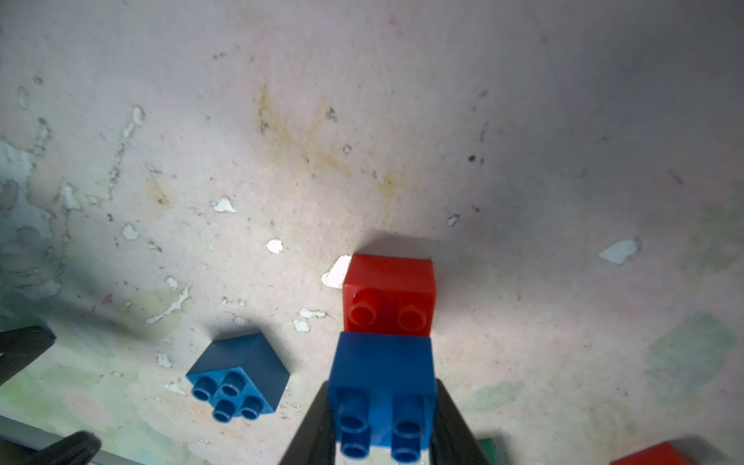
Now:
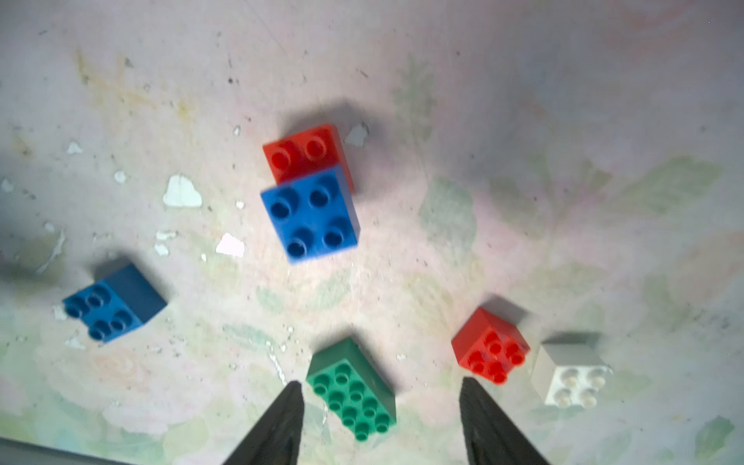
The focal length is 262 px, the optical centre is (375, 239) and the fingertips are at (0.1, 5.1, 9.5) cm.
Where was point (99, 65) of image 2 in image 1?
[288, 111]
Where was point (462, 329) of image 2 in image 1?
[629, 456]
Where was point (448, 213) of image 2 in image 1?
[690, 351]
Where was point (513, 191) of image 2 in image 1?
out of view
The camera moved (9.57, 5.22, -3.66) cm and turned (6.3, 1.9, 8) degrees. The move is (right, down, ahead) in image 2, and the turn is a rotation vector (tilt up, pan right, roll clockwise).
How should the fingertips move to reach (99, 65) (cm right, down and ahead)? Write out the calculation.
Match in image 1: (288, 111)
Lens distortion: small
Without the rotation = (288, 111) rotated by (-6.3, -1.9, -8) degrees = (268, 157)
Disparity in x = 268 − 99 = 169 px
Pixels from centre = 268 − 375 = -107 px
Depth = (focal length × move right − pixels from centre × move ahead) / disparity = (262 × 9.57 − (-107) × (-3.66)) / 169 = (2507.34 − 391.62) / 169 = 2115.72 / 169 = 12.5 cm
Right of the camera ≈ -13.2 cm
Down from the camera ≈ -7.7 cm
Offset = (right, down, depth) − fingertips = (-13.2, -7.7, 12.5) − (0.1, 5.1, 9.5) = (-13.3, -12.8, 3.0) cm
If I closed now, would that point be between the fingertips? no
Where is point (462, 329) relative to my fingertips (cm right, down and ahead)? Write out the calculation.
Match in image 1: (629, 456)
Lens distortion: small
Without the rotation = (629, 456) rotated by (-6.3, -1.9, -8) degrees = (667, 459)
Disparity in x = 667 − 462 = 205 px
Pixels from centre = 667 − 375 = 292 px
Depth = (focal length × move right − pixels from centre × move ahead) / disparity = (262 × 9.57 − 292 × (-3.66)) / 205 = (2507.34 − (-1068.72)) / 205 = 3576.06 / 205 = 17.4 cm
Right of the camera ≈ 5.8 cm
Down from the camera ≈ 5.6 cm
Offset = (right, down, depth) − fingertips = (5.8, 5.6, 17.4) − (0.1, 5.1, 9.5) = (5.7, 0.5, 7.9) cm
If I closed now, would that point be between the fingertips? no
